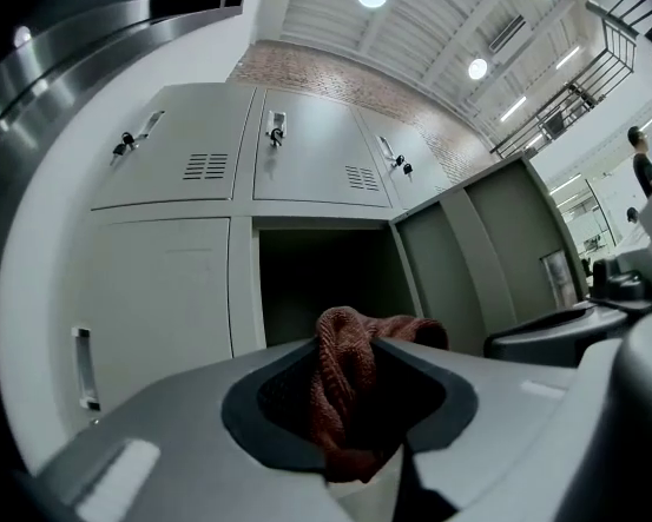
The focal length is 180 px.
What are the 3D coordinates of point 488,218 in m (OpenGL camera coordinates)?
(0.245, 0.062, -0.202)

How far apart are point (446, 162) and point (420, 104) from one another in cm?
176.1

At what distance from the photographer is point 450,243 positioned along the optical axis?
0.792 feet

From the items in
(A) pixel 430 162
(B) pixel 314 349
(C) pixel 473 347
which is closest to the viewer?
(B) pixel 314 349

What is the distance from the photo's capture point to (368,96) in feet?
5.072

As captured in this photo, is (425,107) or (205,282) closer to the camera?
(205,282)

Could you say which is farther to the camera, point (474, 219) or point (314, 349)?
point (474, 219)

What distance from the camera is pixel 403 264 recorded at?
29.4cm

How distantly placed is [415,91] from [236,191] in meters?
4.494

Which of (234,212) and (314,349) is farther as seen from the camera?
(234,212)

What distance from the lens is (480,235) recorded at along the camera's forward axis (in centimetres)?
20.1

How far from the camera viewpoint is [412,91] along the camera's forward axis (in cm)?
237.7

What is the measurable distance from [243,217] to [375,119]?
545mm

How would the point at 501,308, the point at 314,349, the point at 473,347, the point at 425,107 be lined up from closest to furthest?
the point at 314,349
the point at 501,308
the point at 473,347
the point at 425,107

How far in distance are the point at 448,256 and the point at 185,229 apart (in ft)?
1.268

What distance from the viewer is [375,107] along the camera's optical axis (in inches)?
57.17

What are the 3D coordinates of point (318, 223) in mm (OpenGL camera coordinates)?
(-12, 61, -283)

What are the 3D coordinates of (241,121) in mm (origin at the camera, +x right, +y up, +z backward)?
(-184, 287, -295)

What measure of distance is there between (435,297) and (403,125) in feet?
2.140

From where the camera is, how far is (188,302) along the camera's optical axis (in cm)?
18.2

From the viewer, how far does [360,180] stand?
33.2cm

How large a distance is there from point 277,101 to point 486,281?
585mm

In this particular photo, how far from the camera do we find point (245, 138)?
283 millimetres
